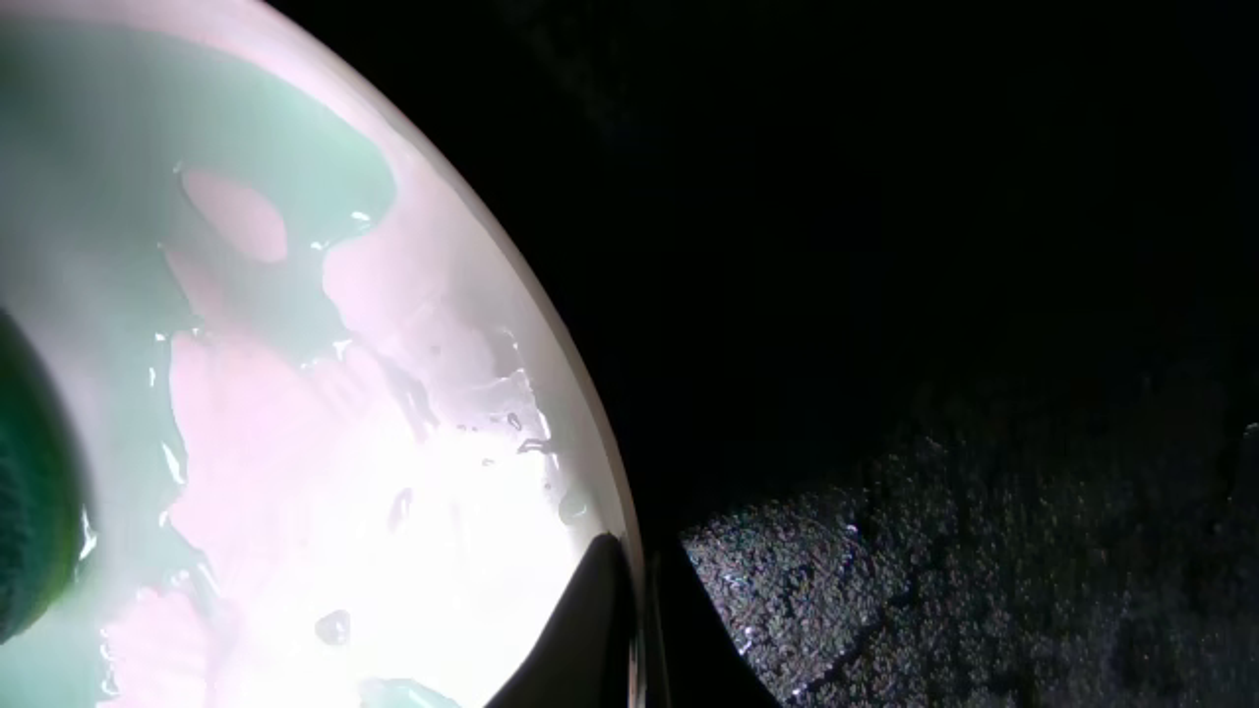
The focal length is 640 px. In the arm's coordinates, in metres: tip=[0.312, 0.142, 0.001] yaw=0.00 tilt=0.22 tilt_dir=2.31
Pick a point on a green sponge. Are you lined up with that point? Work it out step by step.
Green sponge: at (42, 494)
Where the gripper would land: (630, 554)
Gap right in the picture ≈ -0.113 m
Gap up in the picture ≈ 0.001 m
Picture right, in the arm's axes = (cos(yaw), sin(yaw)) = (cos(0.00), sin(0.00)) = (1.000, 0.000)
Picture up, in the arm's axes = (-sin(yaw), cos(yaw)) = (0.000, 1.000)
Move = gap right · picture right + gap up · picture up = -0.113 · (1.000, 0.000) + 0.001 · (0.000, 1.000) = (-0.113, 0.001) m
Goal = tip + move = (0.312, 0.142) + (-0.113, 0.001) = (0.199, 0.143) m
Distance to move = √((-0.113)² + 0.001²) = 0.113 m
Lined up (within 0.02 m)? 0.113 ≥ 0.02, so no
